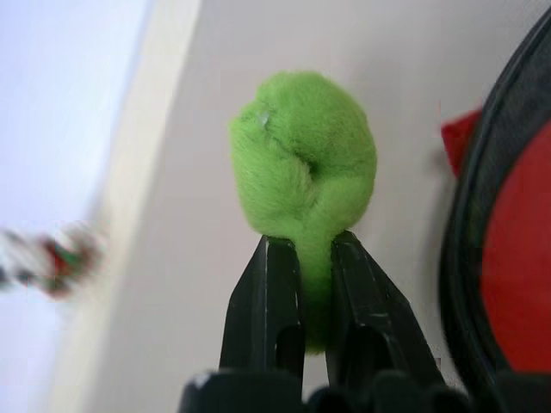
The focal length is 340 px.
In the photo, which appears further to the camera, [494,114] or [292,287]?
[494,114]

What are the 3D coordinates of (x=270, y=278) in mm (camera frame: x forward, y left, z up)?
(70, 1, -15)

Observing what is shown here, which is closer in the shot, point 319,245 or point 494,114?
point 319,245

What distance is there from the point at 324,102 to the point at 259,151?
0.020 metres

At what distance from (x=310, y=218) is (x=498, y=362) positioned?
83 mm

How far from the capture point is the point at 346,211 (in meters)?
0.084

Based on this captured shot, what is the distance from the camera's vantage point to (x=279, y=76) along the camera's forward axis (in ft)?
0.290

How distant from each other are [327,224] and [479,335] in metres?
0.074

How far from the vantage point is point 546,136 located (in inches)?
4.43

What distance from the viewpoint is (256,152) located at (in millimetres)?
83

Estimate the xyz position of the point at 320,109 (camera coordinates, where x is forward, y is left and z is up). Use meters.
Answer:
(0.081, -0.011, 0.024)

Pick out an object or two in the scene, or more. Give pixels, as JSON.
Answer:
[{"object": "fuzzy green ring", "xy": [300, 163]}]

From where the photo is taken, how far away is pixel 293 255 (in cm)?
7.6

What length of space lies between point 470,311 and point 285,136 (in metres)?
0.088

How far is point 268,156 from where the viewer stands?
8.2 cm

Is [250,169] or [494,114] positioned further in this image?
[494,114]

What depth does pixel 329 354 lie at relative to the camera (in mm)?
75

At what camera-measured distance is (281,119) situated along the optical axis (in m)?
0.081
